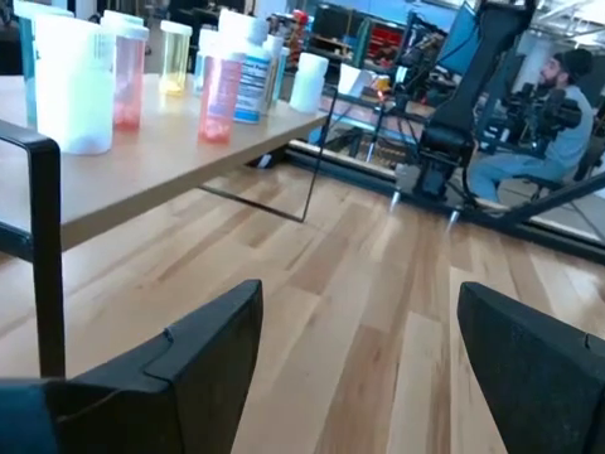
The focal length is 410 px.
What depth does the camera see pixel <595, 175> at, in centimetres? 62.2 cm
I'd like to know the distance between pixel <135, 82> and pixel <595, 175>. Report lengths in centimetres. 68.0 cm
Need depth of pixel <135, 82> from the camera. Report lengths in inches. 10.3 in
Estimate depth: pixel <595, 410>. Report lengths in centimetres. 5.8 cm
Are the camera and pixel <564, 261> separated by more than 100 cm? Nope
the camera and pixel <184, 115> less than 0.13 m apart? Nope
